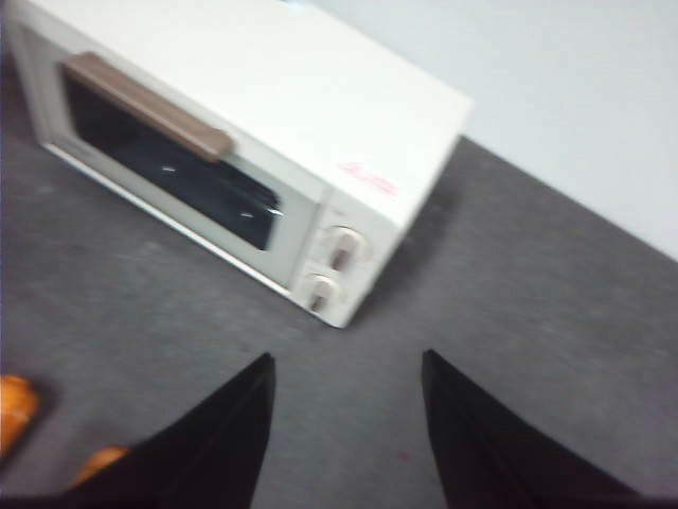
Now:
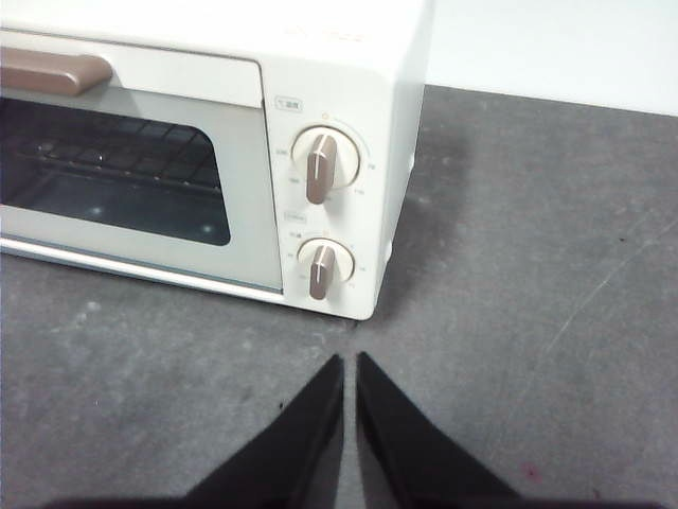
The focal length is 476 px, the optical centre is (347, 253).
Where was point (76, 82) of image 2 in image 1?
[216, 154]
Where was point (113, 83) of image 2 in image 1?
[234, 152]
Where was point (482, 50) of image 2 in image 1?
[503, 121]
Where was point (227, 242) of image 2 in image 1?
[264, 250]
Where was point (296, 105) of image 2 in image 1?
[340, 214]
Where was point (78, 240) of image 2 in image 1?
[159, 201]
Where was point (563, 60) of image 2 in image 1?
[560, 155]
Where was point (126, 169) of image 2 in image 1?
[216, 183]
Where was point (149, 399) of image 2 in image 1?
[182, 330]
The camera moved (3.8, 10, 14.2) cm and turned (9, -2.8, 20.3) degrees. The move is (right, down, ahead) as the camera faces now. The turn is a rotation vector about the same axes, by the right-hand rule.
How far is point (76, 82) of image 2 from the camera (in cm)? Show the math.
Match in image 1: (216, 154)
Lens distortion: small
Corrected for the turn = (216, 154) rotated by (-9, 2.8, -20.3) degrees = (229, 275)
Disparity in y = 275 - 82 = 193 px
Pixels from centre = 275 - 253 = 22 px
Depth = (focal length * move down - pixels from centre * move ahead) / disparity = (476 * 10 - 22 * 14.2) / 193 = (4760 - 312.4) / 193 = 4447.6 / 193 = 23.0 cm
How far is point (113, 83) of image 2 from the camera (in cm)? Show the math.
Match in image 1: (234, 152)
Lens distortion: small
Corrected for the turn = (234, 152) rotated by (-9, 2.8, -20.3) degrees = (245, 267)
Disparity in y = 267 - 83 = 184 px
Pixels from centre = 267 - 253 = 14 px
Depth = (focal length * move down - pixels from centre * move ahead) / disparity = (476 * 10 - 14 * 14.2) / 184 = (4760 - 198.8) / 184 = 4561.2 / 184 = 24.8 cm
